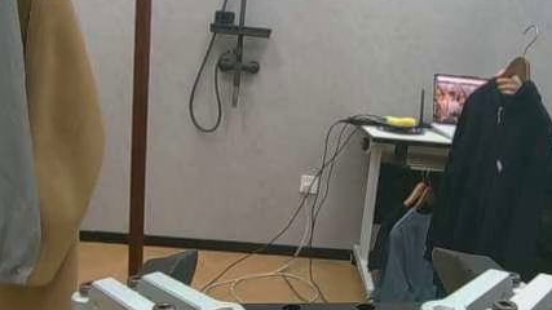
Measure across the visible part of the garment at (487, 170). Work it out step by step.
Actual size ≈ 28.8 cm
Opposite edges: (447, 164), (548, 181)
Size in pixels = √((548 - 447)² + (181 - 164)²) = 102 px
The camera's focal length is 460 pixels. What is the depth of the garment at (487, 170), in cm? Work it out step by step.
Distance = focal length · actual size / size in pixels = 460 · 28.8 / 102 = 129.9 cm
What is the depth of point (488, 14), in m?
2.062
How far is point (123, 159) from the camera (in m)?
2.083
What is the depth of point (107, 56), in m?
2.010
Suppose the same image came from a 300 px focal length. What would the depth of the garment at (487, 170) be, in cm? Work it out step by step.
Distance = focal length · actual size / size in pixels = 300 · 28.8 / 102 = 84.7 cm
